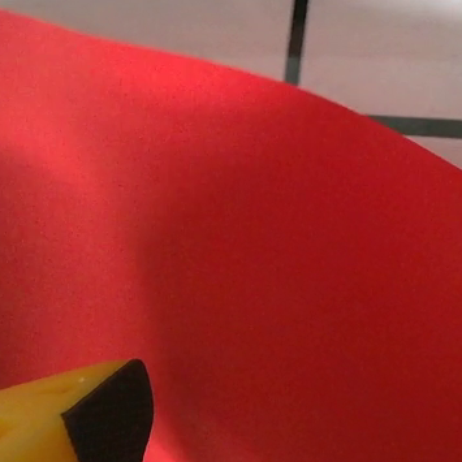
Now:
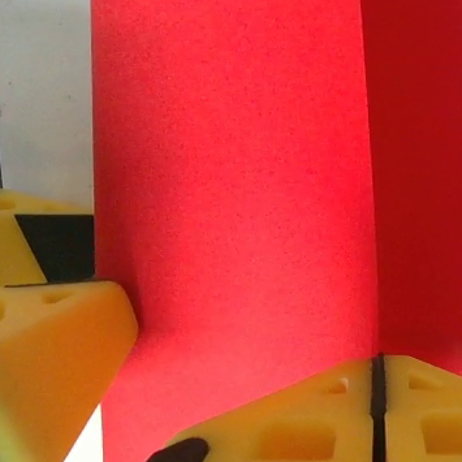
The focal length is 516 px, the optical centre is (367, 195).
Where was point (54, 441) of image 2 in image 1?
out of view
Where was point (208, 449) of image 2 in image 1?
on the gripper
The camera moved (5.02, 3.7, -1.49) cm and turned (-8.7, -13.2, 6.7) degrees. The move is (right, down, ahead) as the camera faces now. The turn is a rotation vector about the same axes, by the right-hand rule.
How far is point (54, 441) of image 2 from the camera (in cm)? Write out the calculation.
In image 1: out of view, so can't triangulate
Depth ≈ 9.5 cm
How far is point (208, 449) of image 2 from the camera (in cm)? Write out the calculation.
In image 1: it moves with the camera, so can't triangulate
Depth ≈ 6.2 cm
